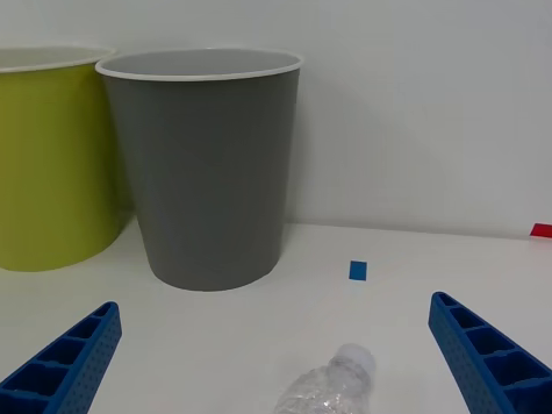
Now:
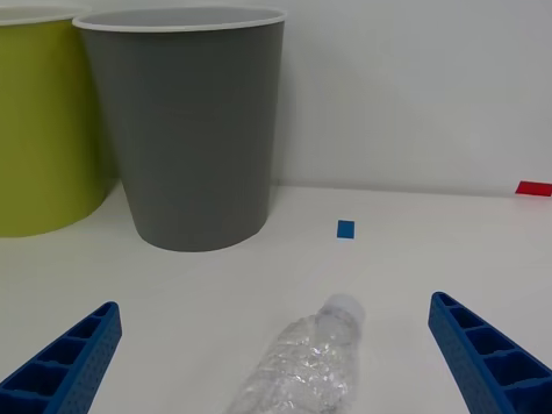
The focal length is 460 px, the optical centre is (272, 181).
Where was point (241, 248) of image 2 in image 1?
[253, 288]
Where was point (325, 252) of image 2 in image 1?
[337, 295]
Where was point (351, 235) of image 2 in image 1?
[363, 277]
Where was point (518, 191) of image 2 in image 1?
[533, 233]
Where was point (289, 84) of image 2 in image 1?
[304, 124]
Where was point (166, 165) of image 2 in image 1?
[181, 207]
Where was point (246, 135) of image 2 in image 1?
[261, 178]
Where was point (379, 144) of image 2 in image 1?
[392, 184]
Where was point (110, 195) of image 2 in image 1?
[125, 231]
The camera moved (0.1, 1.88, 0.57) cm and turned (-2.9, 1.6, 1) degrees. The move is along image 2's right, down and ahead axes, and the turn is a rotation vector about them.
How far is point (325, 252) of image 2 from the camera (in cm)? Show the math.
Same point in image 1: (337, 295)
Lens distortion: small
Corrected for the turn = (337, 295) rotated by (2.9, -1.6, -1) degrees = (325, 269)
Disparity in y = 269 − 252 = 17 px
Pixels from centre = 269 − 181 = 88 px
Depth = (focal length × move down − pixels from centre × move ahead) ÷ disparity = (460 × 1.88 − 88 × 0.57) ÷ 17 = (864.8 − 50.16) ÷ 17 = 814.64 ÷ 17 = 47.9 cm
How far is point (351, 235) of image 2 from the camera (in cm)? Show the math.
Same point in image 1: (363, 277)
Lens distortion: small
Corrected for the turn = (363, 277) rotated by (2.9, -1.6, -1) degrees = (350, 251)
Disparity in y = 251 − 235 = 16 px
Pixels from centre = 251 − 181 = 70 px
Depth = (focal length × move down − pixels from centre × move ahead) ÷ disparity = (460 × 1.88 − 70 × 0.57) ÷ 16 = (864.8 − 39.9) ÷ 16 = 824.9 ÷ 16 = 51.6 cm
